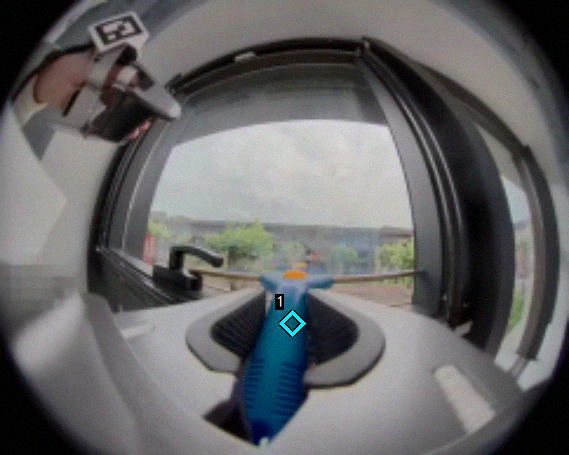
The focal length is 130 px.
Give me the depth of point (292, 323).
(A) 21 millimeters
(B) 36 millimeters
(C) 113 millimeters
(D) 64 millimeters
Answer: D
